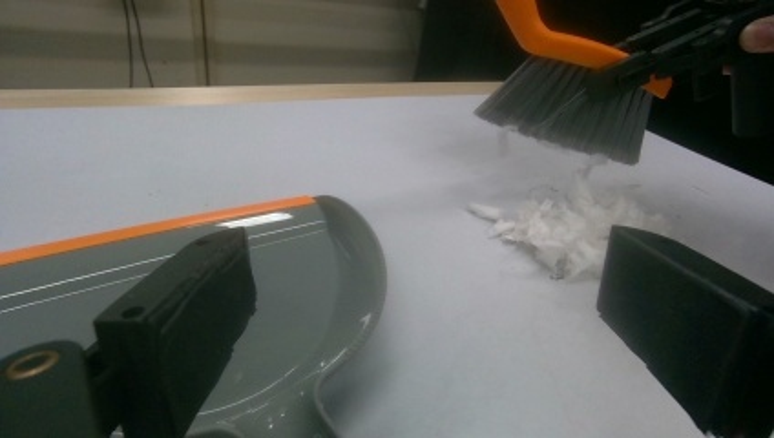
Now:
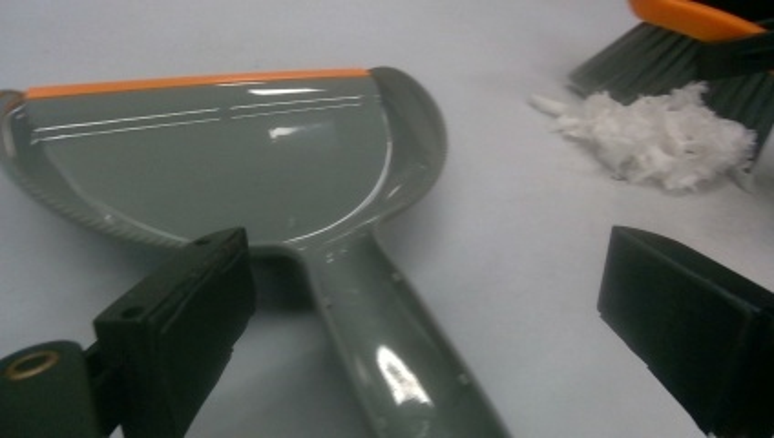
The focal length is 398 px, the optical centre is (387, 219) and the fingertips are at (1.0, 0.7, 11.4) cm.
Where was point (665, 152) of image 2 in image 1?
[592, 247]
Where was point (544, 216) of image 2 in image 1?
[491, 329]
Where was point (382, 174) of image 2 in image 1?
[330, 309]
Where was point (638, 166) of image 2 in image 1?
[572, 262]
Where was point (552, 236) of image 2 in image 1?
[499, 350]
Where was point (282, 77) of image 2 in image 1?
[234, 214]
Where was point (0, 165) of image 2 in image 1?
out of view
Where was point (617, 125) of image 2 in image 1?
[547, 227]
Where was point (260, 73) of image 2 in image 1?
[212, 212]
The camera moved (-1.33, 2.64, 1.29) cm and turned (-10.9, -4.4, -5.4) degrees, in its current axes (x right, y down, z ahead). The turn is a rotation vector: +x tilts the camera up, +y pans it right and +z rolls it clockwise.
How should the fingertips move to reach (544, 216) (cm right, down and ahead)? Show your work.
Match in image 1: (491, 329)
Lens distortion: small
With the camera's turn undone = (491, 329) rotated by (10.9, 4.4, 5.4) degrees = (513, 263)
Shift in y = 263 − 216 = 47 px
Pixels from centre = 263 − 219 = 44 px
Depth = (focal length × move down − pixels from centre × move ahead) ÷ shift = (398 × 2.64 − 44 × 1.29) ÷ 47 = (1050.72 − 56.76) ÷ 47 = 993.96 ÷ 47 = 21.1 cm
Right of the camera = (x − centre x) × depth ÷ focal length = (544 − 387) × 21.1 ÷ 398 = 8.3 cm
Down from the camera = (y − centre y) × depth ÷ focal length = (216 − 219) × 21.1 ÷ 398 = -0.2 cm
Offset = (right, down, depth) − fingertips = (8.3, -0.2, 21.1) − (1.0, 0.7, 11.4) = (7.3, -0.9, 9.7) cm
Between the fingers? no
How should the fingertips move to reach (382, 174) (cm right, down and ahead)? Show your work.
Match in image 1: (330, 309)
Lens distortion: small
With the camera's turn undone = (330, 309) rotated by (10.9, 4.4, 5.4) degrees = (357, 227)
Shift in y = 227 − 174 = 53 px
Pixels from centre = 227 − 219 = 8 px
Depth = (focal length × move down − pixels from centre × move ahead) ÷ shift = (398 × 2.64 − 8 × 1.29) ÷ 53 = (1050.72 − 10.32) ÷ 53 = 1040.4 ÷ 53 = 19.6 cm
Right of the camera = (x − centre x) × depth ÷ focal length = (382 − 387) × 19.6 ÷ 398 = -0.2 cm
Down from the camera = (y − centre y) × depth ÷ focal length = (174 − 219) × 19.6 ÷ 398 = -2.2 cm
Offset = (right, down, depth) − fingertips = (-0.2, -2.2, 19.6) − (1.0, 0.7, 11.4) = (-1.2, -2.9, 8.2) cm
Between the fingers? no
